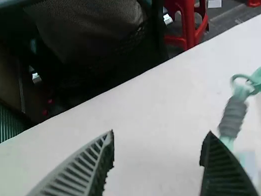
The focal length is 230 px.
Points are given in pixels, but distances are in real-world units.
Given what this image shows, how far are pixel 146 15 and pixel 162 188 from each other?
21.18 inches

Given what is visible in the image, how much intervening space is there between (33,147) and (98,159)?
400mm

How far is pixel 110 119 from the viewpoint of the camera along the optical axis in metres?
0.454

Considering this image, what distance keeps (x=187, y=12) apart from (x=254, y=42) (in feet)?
2.876

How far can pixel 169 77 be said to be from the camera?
483mm

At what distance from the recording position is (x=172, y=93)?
1.503 ft

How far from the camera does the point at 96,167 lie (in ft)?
0.328

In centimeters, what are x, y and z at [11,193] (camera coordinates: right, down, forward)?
(-21.4, 17.2, 40.6)

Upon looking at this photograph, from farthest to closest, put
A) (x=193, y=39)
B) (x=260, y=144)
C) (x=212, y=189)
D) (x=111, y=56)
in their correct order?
1. (x=193, y=39)
2. (x=111, y=56)
3. (x=260, y=144)
4. (x=212, y=189)

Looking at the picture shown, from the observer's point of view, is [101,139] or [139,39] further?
[139,39]

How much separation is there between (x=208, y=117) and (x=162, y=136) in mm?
89

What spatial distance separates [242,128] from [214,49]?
19.5 cm

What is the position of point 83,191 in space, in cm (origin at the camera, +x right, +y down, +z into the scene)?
(-1.8, 3.6, 8.7)

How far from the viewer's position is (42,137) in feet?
1.523

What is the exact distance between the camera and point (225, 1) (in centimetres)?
176.2

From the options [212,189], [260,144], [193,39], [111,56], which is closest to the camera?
[212,189]

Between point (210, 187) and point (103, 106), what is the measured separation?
39.8 centimetres

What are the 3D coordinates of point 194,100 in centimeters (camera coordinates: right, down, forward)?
(12.3, 0.4, 43.7)

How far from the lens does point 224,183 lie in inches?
3.53

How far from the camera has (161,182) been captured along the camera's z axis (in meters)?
0.361

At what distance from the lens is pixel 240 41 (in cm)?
49.7

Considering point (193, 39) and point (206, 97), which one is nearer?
point (206, 97)
